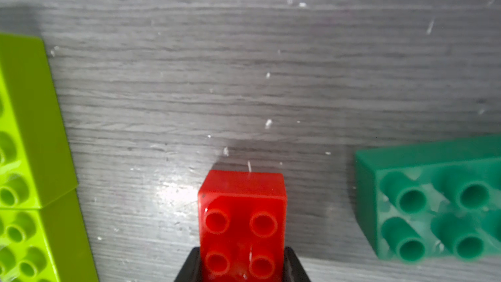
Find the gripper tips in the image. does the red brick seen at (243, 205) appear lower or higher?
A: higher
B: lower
A
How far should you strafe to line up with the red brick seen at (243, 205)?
0.1 centimetres to the left
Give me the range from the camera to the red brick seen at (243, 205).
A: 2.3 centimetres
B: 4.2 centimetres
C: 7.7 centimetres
C
